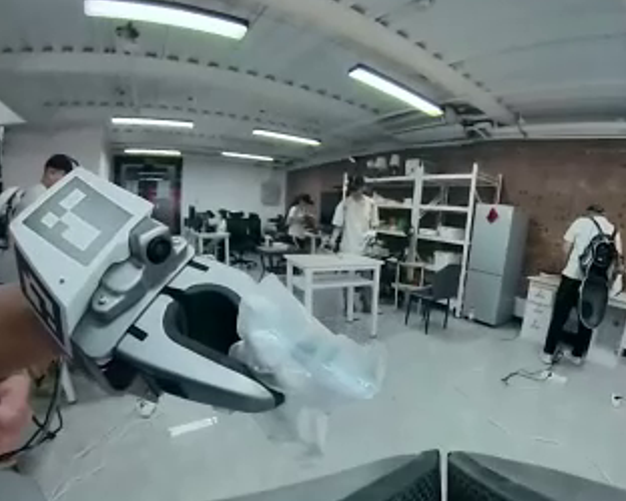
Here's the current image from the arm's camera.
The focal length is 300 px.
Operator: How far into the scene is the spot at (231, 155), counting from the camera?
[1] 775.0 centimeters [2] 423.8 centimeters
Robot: [1] 775.0 centimeters
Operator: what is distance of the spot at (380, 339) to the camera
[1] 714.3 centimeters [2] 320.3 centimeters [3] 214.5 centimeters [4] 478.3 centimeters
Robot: [2] 320.3 centimeters
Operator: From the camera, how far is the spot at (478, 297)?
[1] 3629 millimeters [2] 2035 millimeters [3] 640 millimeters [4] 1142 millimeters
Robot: [1] 3629 millimeters
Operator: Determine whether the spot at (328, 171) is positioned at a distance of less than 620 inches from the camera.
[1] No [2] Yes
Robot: [2] Yes
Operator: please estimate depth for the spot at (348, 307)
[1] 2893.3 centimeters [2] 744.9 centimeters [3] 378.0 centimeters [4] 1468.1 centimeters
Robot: [3] 378.0 centimeters
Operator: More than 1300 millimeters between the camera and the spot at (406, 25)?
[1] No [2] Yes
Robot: [2] Yes
